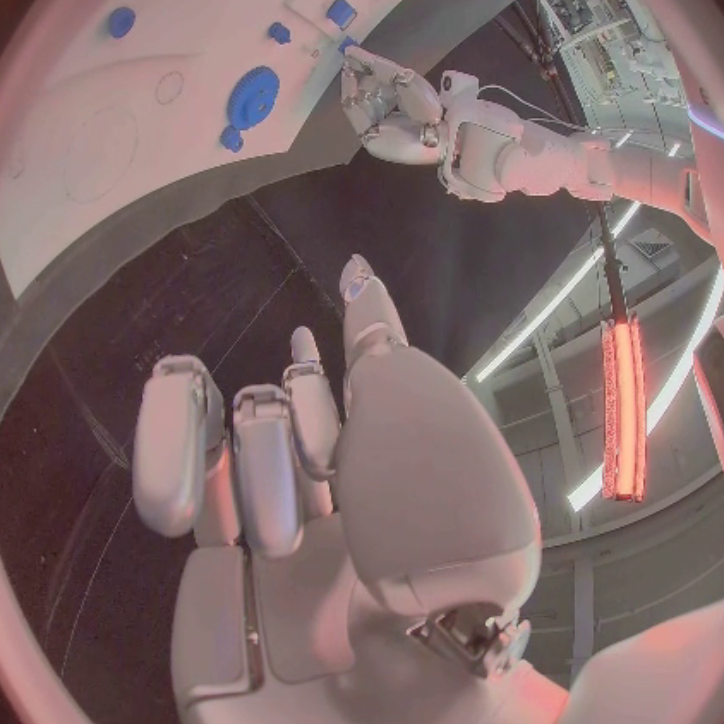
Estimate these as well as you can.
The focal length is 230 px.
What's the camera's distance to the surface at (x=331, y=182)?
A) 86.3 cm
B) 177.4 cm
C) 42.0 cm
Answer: A
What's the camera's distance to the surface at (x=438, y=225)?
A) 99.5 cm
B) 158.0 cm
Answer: A
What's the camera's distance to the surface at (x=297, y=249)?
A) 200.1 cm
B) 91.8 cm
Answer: B
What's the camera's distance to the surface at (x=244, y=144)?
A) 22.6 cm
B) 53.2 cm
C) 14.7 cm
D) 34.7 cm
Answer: A
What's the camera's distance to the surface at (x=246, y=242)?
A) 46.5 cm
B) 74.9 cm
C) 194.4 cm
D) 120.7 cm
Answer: B
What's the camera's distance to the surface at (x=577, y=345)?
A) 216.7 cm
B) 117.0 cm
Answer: A
